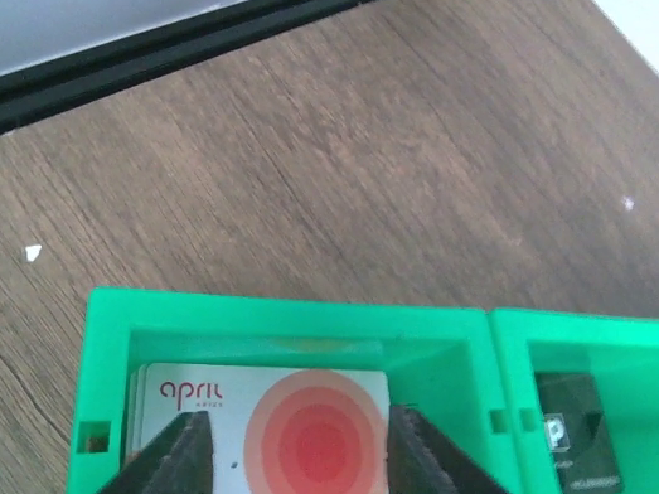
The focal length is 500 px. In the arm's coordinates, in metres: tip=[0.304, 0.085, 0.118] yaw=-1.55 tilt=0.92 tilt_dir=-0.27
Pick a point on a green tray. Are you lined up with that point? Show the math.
Green tray: pixel (640, 362)
Spot straight below the gripper: (223, 457)
Offset right in the image: about 0.172 m
Offset up in the image: about 0.038 m
Image right, in the arm's axes = (cos(yaw), sin(yaw)) = (cos(-1.55), sin(-1.55)) = (0.021, -1.000)
Image up, in the arm's axes = (-sin(yaw), cos(yaw)) = (1.000, 0.021)
Move = offset right * image right + offset up * image up = 0.172 * (0.021, -1.000) + 0.038 * (1.000, 0.021) = (0.042, -0.171) m
Goal = tip + move = (0.304, 0.085) + (0.042, -0.171) = (0.346, -0.086) m
Length of the move = sqrt(0.042^2 + (-0.171)^2) = 0.176 m
Lined up (within 0.02 m)? 0.176 >= 0.02, so no
